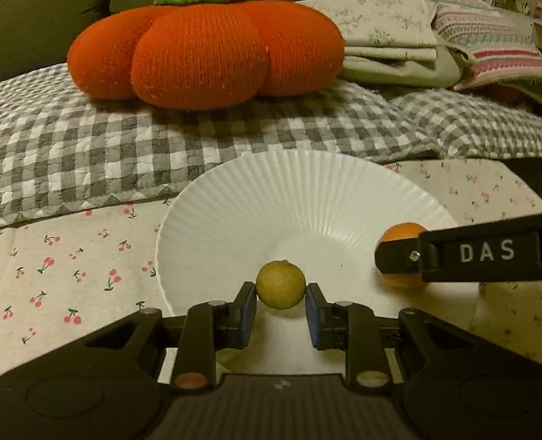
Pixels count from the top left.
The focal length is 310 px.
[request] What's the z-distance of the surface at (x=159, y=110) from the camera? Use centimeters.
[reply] ~28.5 cm
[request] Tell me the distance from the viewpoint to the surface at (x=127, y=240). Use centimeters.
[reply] ~22.5 cm
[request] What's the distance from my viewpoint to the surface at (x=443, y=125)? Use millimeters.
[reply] ~386 mm
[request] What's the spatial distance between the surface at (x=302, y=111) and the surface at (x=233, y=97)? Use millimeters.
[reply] ~89 mm
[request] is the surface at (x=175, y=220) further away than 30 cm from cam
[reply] nope
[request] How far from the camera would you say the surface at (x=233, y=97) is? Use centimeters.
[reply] ~26.7 cm
